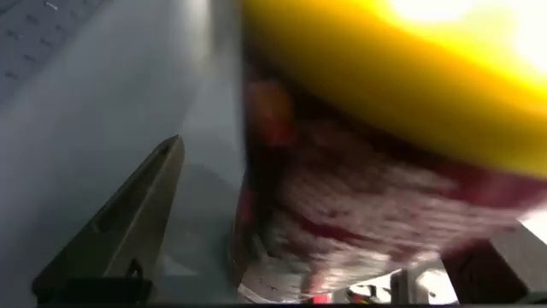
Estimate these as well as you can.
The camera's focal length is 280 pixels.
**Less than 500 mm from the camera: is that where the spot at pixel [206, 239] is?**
yep

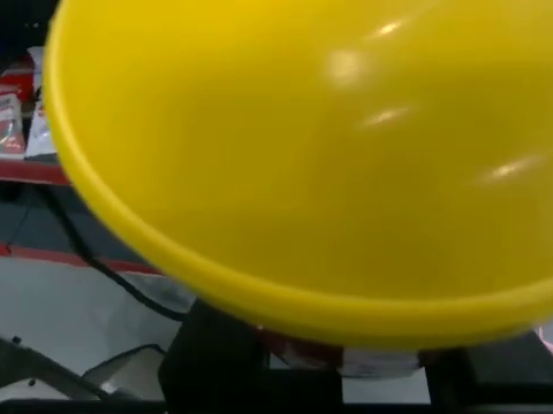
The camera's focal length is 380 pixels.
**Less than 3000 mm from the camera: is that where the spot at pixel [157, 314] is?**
yep

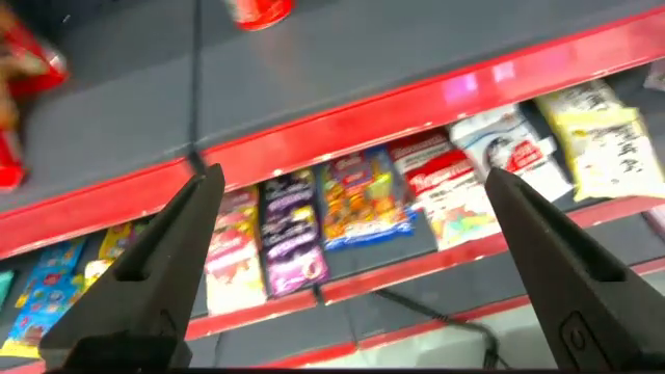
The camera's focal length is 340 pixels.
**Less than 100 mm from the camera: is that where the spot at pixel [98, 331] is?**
yep

